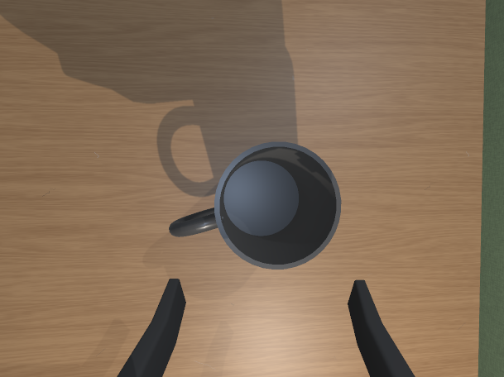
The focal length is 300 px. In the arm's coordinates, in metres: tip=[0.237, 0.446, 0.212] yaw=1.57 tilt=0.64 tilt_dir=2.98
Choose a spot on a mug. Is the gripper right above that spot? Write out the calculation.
Mug: pixel (271, 207)
Going straight down, the gripper lands at: (249, 239)
Error right in the image ~ 0.021 m
Error up in the image ~ 0.030 m
Image right, in the arm's axes = (cos(yaw), sin(yaw)) = (cos(1.57), sin(1.57)) = (0.001, 1.000)
Image up, in the arm's axes = (-sin(yaw), cos(yaw)) = (-1.000, 0.001)
Move = error right * image right + error up * image up = 0.021 * (0.001, 1.000) + 0.030 * (-1.000, 0.001) = (-0.030, 0.021) m
Target = tip + move = (0.237, 0.446) + (-0.030, 0.021) = (0.207, 0.467) m
Distance to move = sqrt((-0.030)**2 + 0.021**2) = 0.037 m
Lined up (within 0.02 m)? 0.037 >= 0.02, so no
